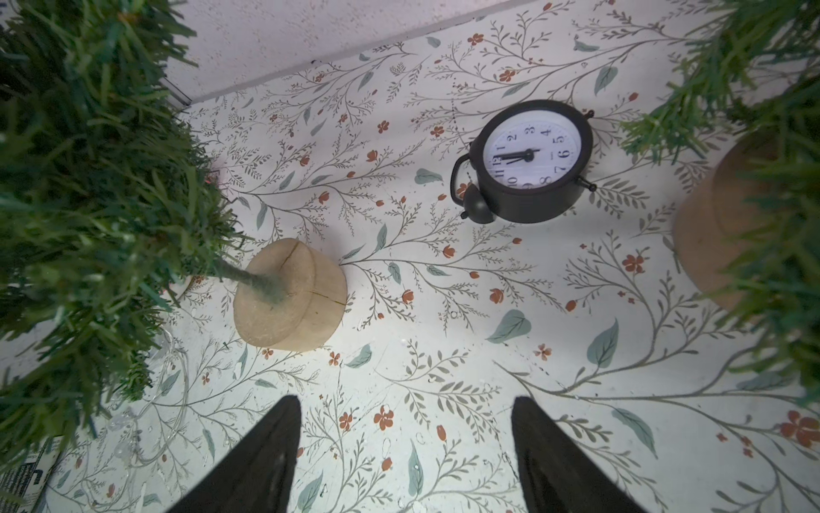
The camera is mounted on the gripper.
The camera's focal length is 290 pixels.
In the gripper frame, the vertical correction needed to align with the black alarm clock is 0.053 m up.
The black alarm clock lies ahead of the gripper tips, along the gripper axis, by 0.175 m.
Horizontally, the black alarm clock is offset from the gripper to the right.
